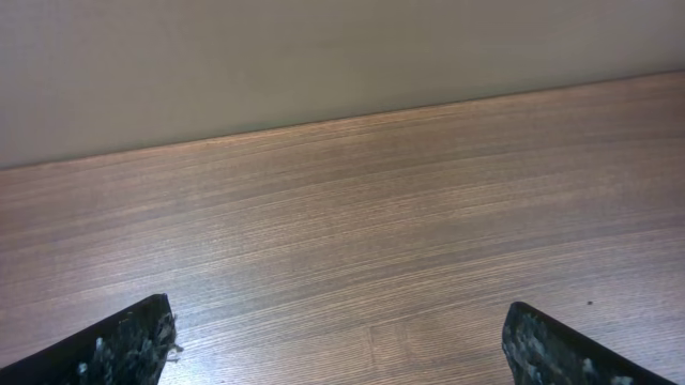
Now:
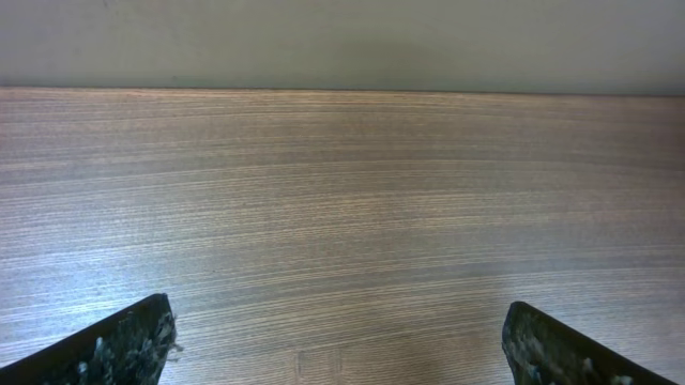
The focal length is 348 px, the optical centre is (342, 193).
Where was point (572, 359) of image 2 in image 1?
on the gripper
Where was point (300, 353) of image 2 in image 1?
[371, 328]
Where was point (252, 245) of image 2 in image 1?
[320, 247]
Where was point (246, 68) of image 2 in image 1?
[295, 109]
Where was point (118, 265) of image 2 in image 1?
[220, 274]
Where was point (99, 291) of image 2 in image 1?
[209, 294]
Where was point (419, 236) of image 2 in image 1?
[456, 224]
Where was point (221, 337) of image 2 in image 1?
[306, 321]
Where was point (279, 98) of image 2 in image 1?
[324, 129]
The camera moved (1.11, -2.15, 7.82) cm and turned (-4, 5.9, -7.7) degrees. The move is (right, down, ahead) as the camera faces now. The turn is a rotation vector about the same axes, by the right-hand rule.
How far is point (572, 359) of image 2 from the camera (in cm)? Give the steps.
Match in image 1: it moves with the camera, so can't triangulate
Depth by eye ≈ 6.8 cm
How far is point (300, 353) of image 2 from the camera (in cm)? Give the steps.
Match in image 1: (371, 328)
Lens distortion: small
With the camera's turn undone = (371, 328) rotated by (4, -5.9, 7.7) degrees = (319, 301)
Shift in y = 301 − 353 = -52 px
Pixels from centre = 301 − 193 = 108 px
Depth = (focal length × move down − pixels from centre × move ahead) ÷ shift = (348 × (-2.15) − 108 × 7.82) ÷ (-52) = (-748.2 − 844.56) ÷ (-52) = -1592.76 ÷ (-52) = 30.6 cm
